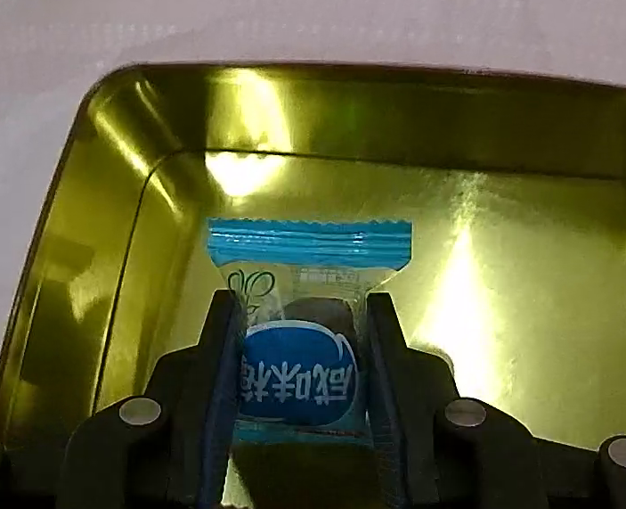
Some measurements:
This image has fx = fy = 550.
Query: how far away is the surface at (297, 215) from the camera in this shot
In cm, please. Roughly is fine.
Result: Estimated at 16 cm.
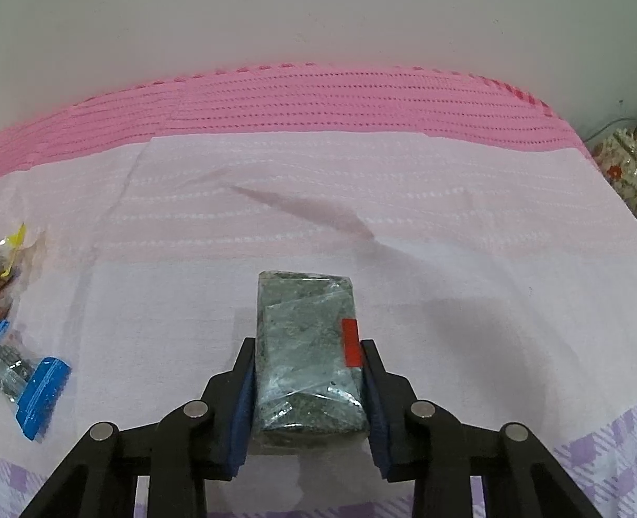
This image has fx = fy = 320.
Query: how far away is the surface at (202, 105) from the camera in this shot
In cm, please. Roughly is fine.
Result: Estimated at 27 cm.
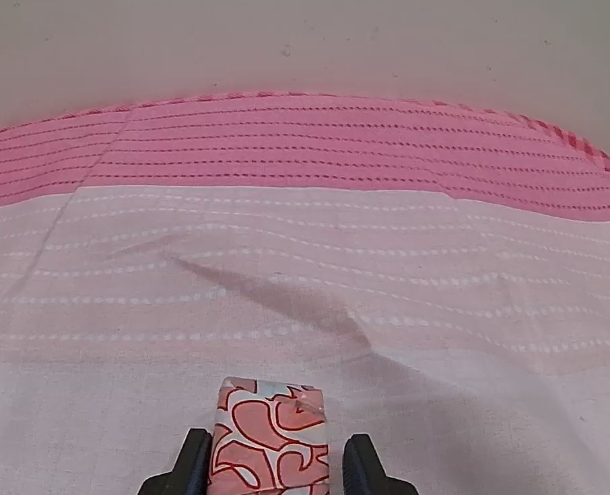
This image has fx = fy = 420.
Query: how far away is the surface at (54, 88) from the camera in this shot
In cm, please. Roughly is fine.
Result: Estimated at 32 cm.
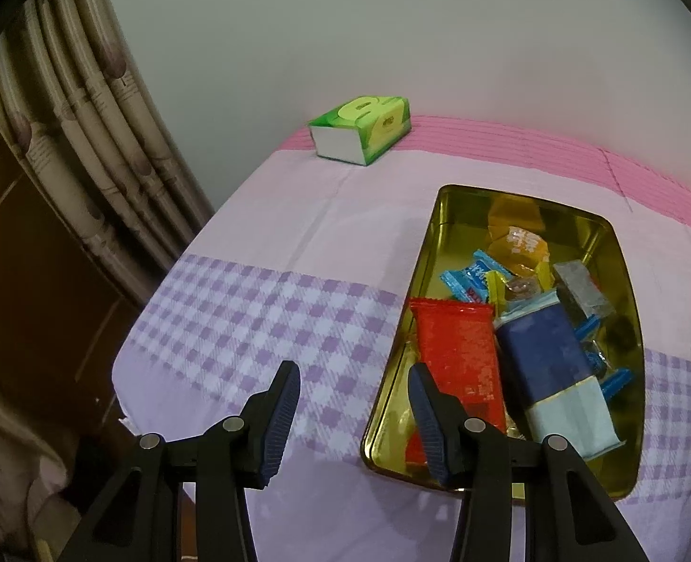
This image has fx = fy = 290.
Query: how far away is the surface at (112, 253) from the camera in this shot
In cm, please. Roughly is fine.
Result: Estimated at 66 cm.
